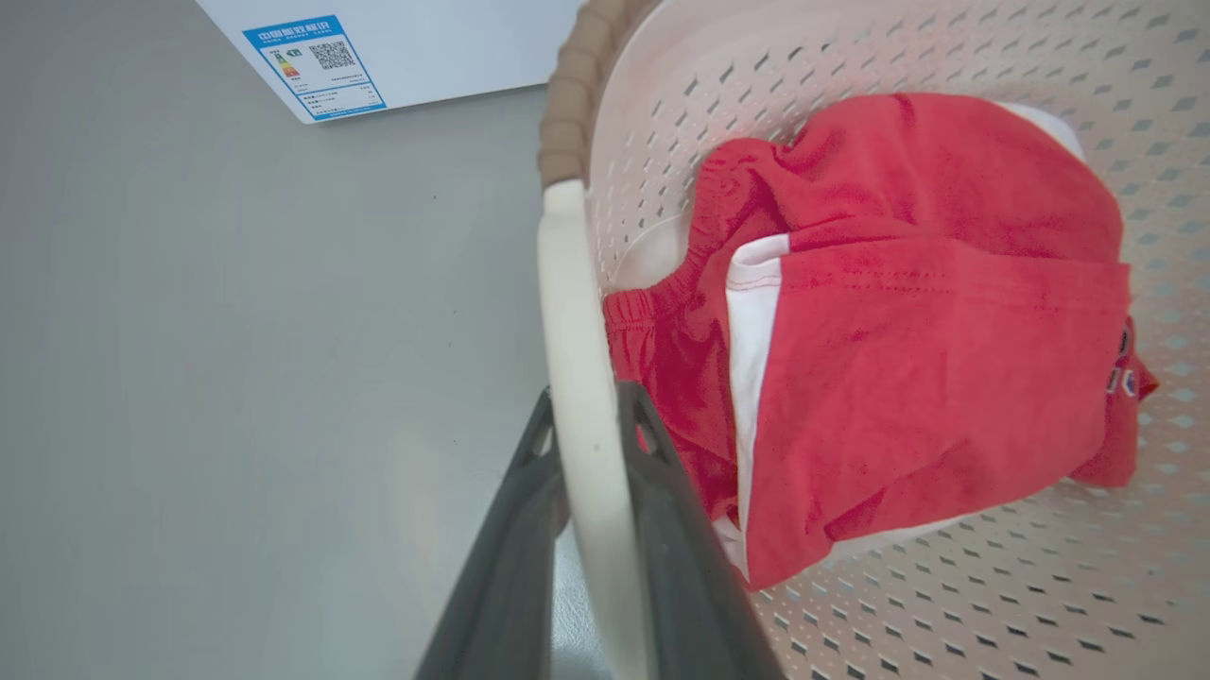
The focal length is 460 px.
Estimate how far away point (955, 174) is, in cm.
17.5
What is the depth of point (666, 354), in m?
0.191
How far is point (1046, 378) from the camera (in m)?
0.160
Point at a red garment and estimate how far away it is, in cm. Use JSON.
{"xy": [942, 284], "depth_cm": 15.1}
